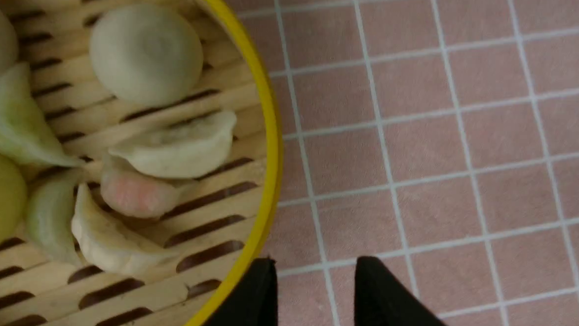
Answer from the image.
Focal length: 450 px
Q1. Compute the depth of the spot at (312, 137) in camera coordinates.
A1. 0.281 meters or so.

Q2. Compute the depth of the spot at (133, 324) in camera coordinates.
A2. 0.240 meters or so.

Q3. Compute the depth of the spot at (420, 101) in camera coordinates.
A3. 0.288 meters or so.

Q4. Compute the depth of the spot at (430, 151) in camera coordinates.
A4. 0.283 meters or so.

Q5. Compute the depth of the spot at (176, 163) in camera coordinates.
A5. 0.236 meters or so.

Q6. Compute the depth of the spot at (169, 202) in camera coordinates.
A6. 0.237 meters or so.

